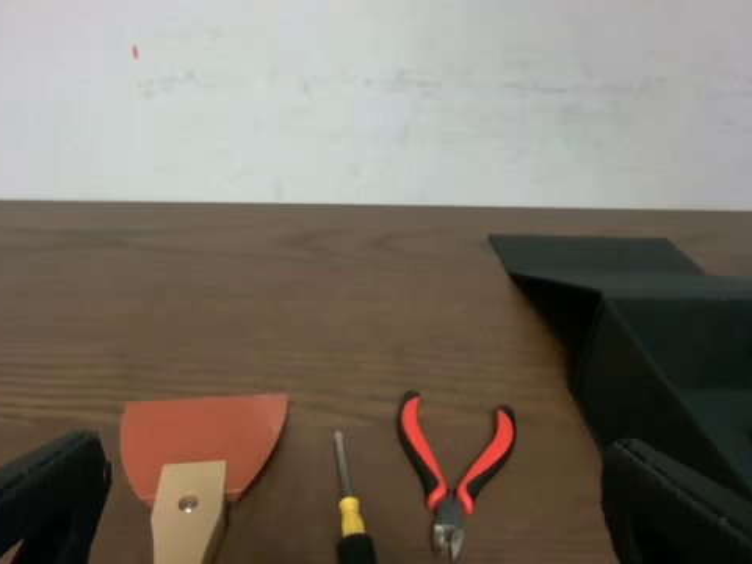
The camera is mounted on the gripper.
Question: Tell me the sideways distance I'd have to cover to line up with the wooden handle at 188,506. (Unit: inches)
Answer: 3.4 to the left

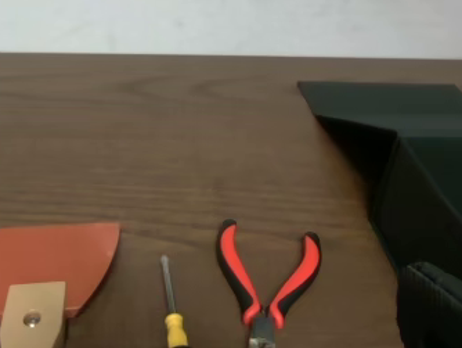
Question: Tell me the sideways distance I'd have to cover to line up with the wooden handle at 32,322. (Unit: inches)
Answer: 3.4 to the left

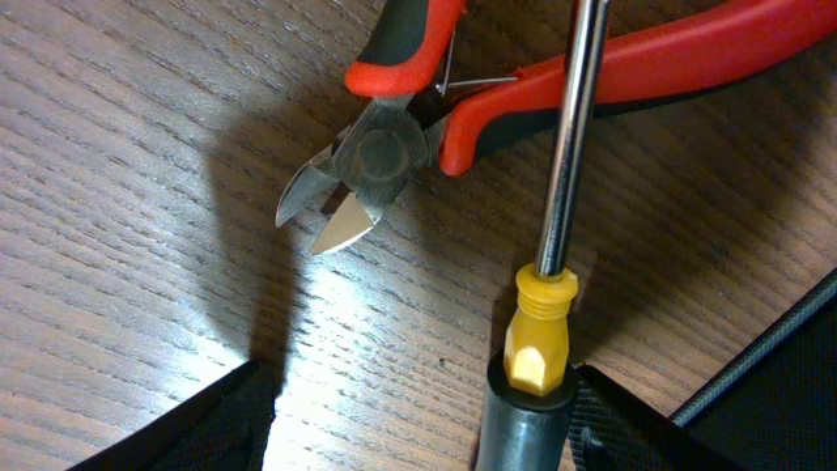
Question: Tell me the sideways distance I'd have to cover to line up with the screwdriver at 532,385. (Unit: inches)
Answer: 0.9 to the right

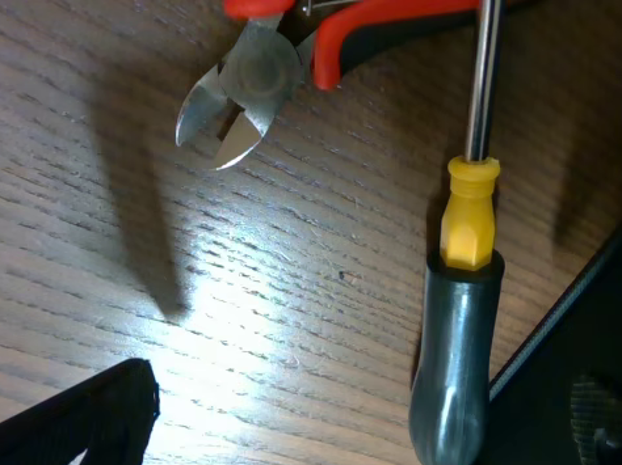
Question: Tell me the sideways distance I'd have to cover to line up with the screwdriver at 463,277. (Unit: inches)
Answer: 0.9 to the right

